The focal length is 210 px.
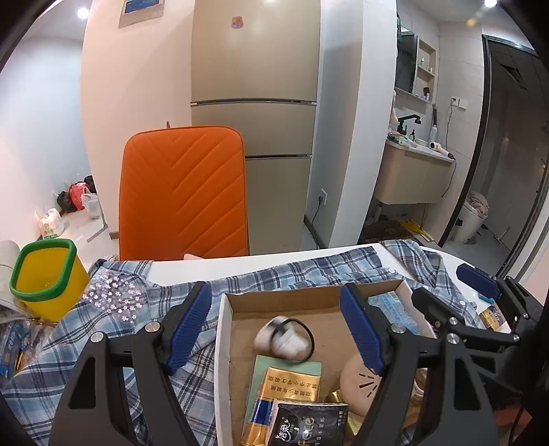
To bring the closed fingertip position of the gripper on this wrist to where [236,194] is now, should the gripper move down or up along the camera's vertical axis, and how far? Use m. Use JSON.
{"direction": "up", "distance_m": 0.109}

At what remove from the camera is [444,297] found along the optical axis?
9.40 inches

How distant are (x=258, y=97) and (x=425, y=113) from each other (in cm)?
167.3

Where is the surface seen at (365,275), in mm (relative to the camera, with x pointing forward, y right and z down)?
(311, 148, 74)

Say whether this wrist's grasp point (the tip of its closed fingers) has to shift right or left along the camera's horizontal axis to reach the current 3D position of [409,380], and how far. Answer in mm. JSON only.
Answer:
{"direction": "right", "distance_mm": 43}

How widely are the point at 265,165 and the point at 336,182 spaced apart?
509mm

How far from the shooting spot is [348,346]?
0.688 ft

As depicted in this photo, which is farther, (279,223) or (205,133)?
(279,223)

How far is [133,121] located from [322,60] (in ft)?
4.231

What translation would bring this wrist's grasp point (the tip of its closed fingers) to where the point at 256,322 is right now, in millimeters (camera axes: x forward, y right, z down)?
(102, -20, 76)

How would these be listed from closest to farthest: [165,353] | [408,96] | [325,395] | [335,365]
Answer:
[165,353], [325,395], [335,365], [408,96]

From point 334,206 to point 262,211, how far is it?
0.489m

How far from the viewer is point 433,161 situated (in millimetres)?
1118

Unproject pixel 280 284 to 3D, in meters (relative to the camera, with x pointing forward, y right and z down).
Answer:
(0.291, 0.010, 0.078)

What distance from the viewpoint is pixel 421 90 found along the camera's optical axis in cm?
118.0

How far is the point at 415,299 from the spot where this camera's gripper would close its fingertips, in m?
0.115

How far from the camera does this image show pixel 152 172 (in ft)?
1.437

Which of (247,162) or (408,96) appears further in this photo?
(408,96)

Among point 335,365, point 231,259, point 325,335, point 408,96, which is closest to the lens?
point 335,365

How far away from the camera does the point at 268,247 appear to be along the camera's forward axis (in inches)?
45.53

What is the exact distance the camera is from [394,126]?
1347 millimetres

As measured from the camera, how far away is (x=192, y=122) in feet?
2.327

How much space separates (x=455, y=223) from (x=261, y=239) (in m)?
1.781

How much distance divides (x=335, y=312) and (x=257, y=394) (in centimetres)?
14.5

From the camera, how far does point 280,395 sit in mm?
142

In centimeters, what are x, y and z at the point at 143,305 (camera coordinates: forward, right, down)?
(23.2, -17.5, 10.2)

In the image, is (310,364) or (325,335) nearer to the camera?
(310,364)
